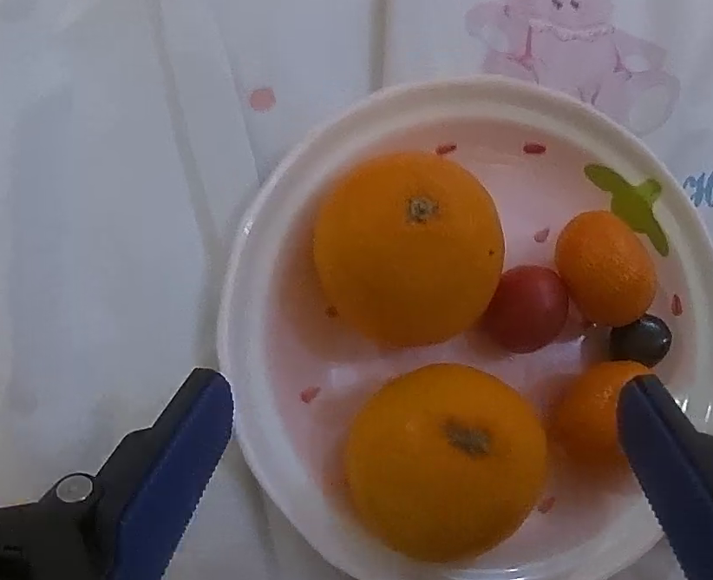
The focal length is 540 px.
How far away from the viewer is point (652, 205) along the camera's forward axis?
198 mm

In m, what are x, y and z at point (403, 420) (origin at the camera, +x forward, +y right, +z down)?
(0.148, 0.013, 0.037)

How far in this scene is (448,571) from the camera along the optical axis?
0.525ft

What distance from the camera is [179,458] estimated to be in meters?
0.093

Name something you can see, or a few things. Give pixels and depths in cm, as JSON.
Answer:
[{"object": "red cherry tomato", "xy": [526, 309], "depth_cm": 18.0}, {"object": "printed bedsheet", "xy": [160, 25], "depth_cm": 19.5}, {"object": "dark grape", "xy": [639, 339], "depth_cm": 18.6}]

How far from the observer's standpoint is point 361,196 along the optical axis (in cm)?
15.6

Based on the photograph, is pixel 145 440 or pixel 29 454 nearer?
pixel 145 440

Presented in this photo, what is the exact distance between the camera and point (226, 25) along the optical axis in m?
0.201

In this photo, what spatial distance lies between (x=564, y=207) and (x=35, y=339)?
209 millimetres

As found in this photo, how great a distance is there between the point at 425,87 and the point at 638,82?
120 mm

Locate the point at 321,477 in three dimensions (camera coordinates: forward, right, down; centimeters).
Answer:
(16.8, -1.3, 6.1)

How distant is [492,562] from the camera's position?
6.51 inches

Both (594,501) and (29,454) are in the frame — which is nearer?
(29,454)

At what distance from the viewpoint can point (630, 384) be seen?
10.3 cm

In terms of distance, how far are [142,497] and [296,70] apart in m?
0.174

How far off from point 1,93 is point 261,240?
12.3cm

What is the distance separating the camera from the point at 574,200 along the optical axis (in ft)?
0.685

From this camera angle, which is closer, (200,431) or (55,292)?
(200,431)
